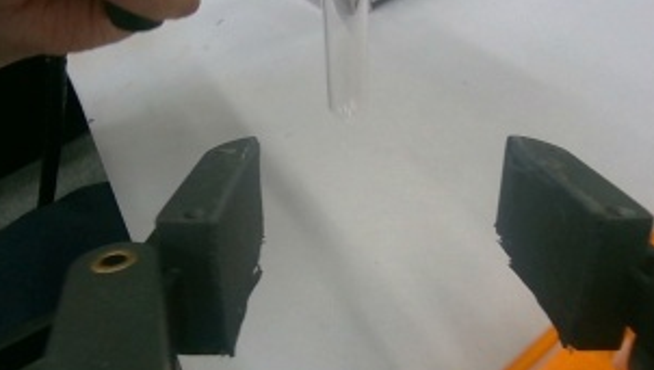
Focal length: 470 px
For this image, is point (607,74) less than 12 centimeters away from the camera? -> nope
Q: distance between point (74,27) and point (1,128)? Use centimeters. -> I get 124.4 centimeters.
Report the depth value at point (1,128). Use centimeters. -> Looks like 122.9 centimeters.
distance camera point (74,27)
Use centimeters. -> Estimated at 21.6 centimeters.
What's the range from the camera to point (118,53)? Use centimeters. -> Point (118,53) sits about 41.2 centimeters away.
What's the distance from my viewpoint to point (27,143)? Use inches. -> Its depth is about 50.5 inches.
